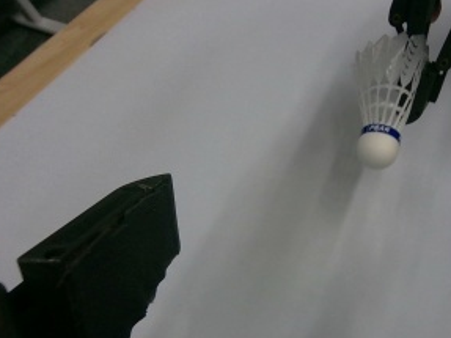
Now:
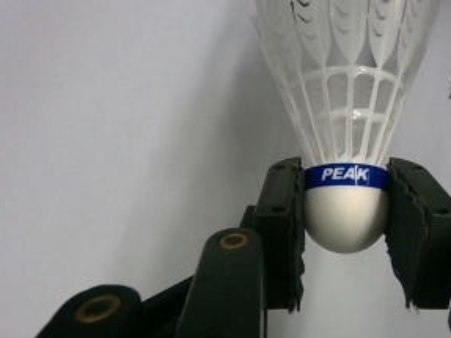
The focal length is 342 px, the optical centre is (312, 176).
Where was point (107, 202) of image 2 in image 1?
[206, 197]
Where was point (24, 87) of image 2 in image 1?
[166, 123]
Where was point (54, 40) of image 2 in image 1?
[190, 98]
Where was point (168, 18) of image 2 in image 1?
[264, 91]
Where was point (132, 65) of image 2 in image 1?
[236, 116]
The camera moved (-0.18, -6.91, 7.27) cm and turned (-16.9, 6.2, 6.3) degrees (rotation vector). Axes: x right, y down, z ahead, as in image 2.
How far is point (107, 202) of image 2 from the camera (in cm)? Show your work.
Same point in image 1: (206, 197)
Lens distortion: small
Corrected for the turn = (206, 197) rotated by (16.9, -6.2, -6.3) degrees = (158, 108)
Shift in y = 108 - 202 = -94 px
Pixels from centre = 108 - 176 = -68 px
Depth = (focal length * move down - pixels from centre * move ahead) / shift = (342 * (-6.91) - (-68) * 7.27) / (-94) = (-2363.22 - (-494.36)) / (-94) = -1868.86 / (-94) = 19.9 cm
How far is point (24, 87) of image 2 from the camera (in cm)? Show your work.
Same point in image 1: (166, 123)
Lens distortion: small
Corrected for the turn = (166, 123) rotated by (16.9, -6.2, -6.3) degrees = (92, 27)
Shift in x = 92 - 24 = 68 px
Pixels from centre = 92 - 312 = -220 px
Depth = (focal length * move right - pixels from centre * move ahead) / shift = (342 * (-0.18) - (-220) * 7.27) / 68 = (-61.56 - (-1599.4)) / 68 = 1537.84 / 68 = 22.6 cm
